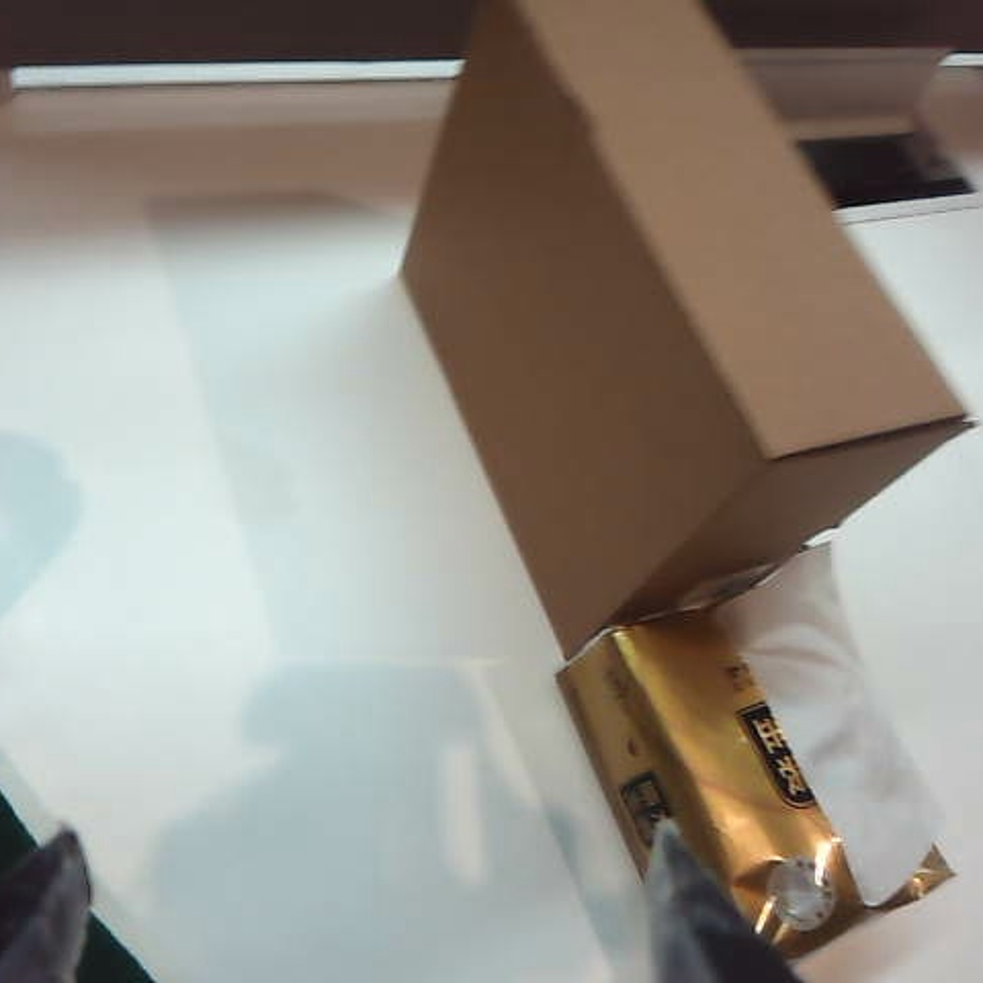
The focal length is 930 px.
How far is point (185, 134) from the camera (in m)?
0.519
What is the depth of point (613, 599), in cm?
37.6
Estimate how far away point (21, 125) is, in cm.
48.8
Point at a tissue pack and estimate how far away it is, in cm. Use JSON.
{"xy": [687, 742], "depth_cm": 35.5}
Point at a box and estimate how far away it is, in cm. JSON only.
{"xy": [691, 379], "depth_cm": 30.5}
